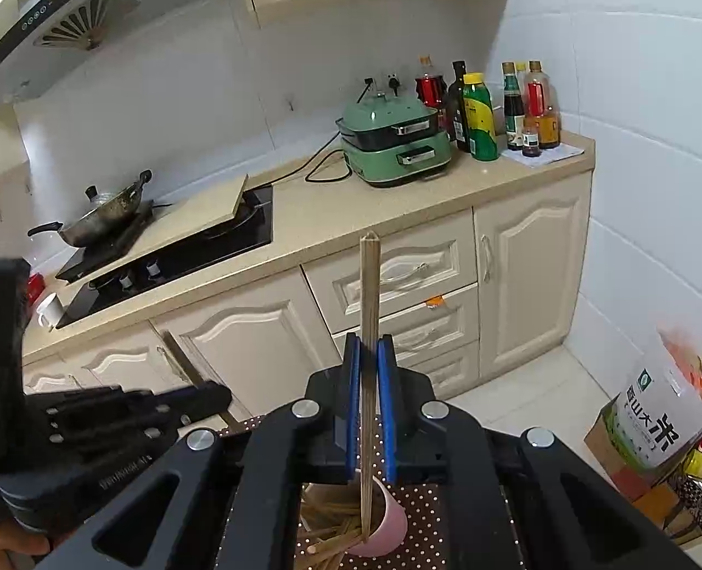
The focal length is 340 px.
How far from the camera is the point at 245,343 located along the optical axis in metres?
0.792

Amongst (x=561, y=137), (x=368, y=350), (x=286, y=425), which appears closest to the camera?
(x=286, y=425)

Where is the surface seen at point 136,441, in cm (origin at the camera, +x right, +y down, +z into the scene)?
(-8.8, 6.5, 10.7)

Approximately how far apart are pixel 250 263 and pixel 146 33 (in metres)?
0.930

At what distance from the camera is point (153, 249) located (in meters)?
0.744

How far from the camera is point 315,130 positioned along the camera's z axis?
106.8cm

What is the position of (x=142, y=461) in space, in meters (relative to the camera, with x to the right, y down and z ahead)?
(-0.079, 0.068, 0.098)

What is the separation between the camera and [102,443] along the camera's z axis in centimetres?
9.9

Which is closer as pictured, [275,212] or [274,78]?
[275,212]

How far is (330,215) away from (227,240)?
0.271 m

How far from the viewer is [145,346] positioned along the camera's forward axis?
0.743m

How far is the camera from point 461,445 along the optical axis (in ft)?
0.220

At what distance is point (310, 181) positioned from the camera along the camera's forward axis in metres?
0.990

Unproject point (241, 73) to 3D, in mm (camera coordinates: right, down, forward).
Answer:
(-371, -686, 912)

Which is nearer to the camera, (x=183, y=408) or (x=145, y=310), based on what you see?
(x=183, y=408)

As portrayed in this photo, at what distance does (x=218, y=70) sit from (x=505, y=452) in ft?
3.953

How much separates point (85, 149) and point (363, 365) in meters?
1.380

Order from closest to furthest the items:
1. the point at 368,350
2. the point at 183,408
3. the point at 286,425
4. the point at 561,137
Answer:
the point at 286,425 → the point at 368,350 → the point at 183,408 → the point at 561,137

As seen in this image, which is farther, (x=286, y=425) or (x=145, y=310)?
(x=145, y=310)

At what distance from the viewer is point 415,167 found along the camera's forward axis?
0.761 metres

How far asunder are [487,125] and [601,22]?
43.2 centimetres

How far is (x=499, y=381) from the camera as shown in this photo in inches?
44.98

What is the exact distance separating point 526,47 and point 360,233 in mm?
784
